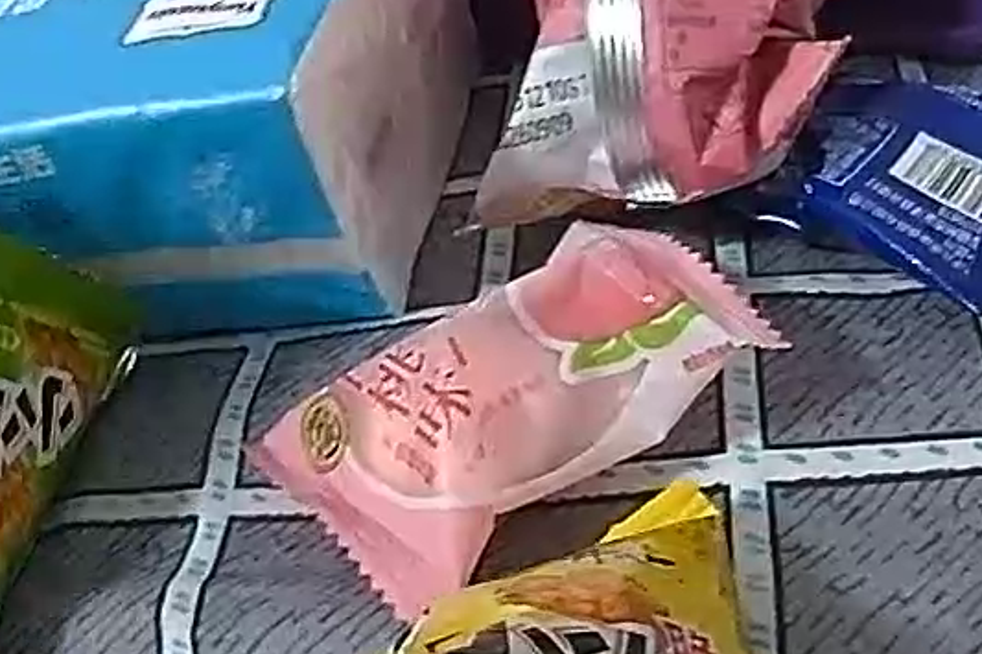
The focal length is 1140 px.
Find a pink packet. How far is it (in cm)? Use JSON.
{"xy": [568, 371], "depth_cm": 15.5}
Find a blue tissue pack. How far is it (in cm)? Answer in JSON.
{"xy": [220, 96], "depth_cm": 16.0}
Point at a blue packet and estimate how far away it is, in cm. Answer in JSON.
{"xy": [936, 179], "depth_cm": 18.4}
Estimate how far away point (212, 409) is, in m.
0.191
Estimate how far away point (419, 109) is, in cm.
21.0
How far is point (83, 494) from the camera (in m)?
0.183
